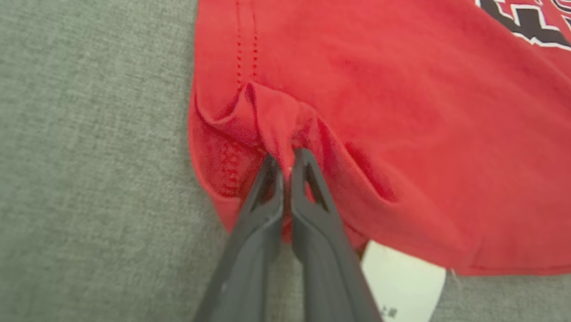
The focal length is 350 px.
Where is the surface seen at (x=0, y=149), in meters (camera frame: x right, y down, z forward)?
(-0.066, -0.003, 0.077)

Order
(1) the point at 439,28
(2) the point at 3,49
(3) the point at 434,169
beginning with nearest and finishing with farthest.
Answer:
(2) the point at 3,49 < (3) the point at 434,169 < (1) the point at 439,28

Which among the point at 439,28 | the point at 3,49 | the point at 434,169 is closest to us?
the point at 3,49

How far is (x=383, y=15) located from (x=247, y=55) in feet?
0.219

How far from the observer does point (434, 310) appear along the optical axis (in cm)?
10.9

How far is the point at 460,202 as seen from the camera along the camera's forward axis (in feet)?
0.410

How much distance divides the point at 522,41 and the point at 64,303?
206mm

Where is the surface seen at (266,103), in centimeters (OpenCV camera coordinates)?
(-0.6, -1.7, 9.8)

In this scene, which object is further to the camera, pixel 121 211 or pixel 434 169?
pixel 434 169

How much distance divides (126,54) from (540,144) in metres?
0.171

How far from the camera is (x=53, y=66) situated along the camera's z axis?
85 mm

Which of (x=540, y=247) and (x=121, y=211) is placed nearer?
(x=121, y=211)

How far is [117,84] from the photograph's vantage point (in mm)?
90

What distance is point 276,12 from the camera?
4.58 inches

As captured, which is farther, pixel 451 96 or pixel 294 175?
pixel 451 96

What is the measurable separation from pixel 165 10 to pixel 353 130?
71mm

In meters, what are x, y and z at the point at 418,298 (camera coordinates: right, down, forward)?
(0.036, 0.037, 0.098)

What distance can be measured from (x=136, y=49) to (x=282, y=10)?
0.170ft

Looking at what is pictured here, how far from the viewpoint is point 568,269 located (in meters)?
0.139

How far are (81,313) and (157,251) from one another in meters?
0.020

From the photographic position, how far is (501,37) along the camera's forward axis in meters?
0.160

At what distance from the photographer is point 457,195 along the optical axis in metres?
0.125

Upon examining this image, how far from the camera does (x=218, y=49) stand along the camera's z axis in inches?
4.09
